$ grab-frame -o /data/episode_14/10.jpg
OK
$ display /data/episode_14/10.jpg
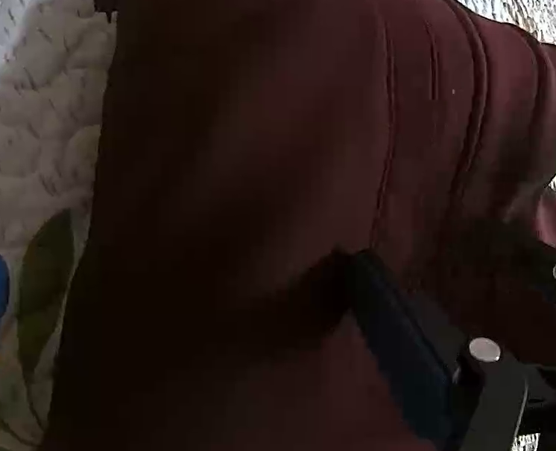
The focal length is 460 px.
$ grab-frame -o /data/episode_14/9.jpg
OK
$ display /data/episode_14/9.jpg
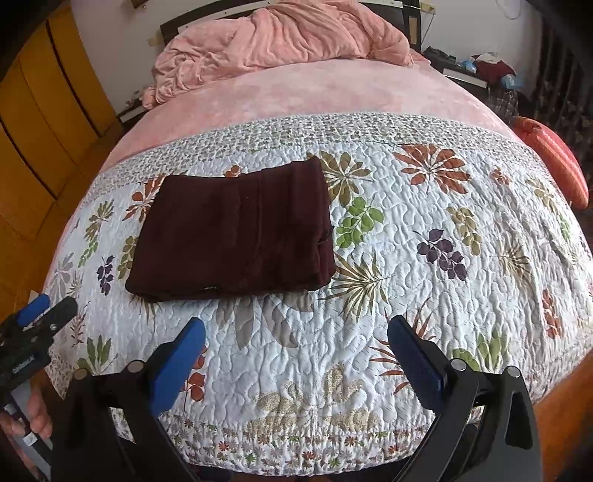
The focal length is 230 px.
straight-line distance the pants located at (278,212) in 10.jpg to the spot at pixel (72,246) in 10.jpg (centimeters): 6.5
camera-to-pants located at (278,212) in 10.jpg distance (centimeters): 11.0
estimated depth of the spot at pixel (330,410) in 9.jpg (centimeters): 20.3
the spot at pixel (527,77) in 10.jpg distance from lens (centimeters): 17.0
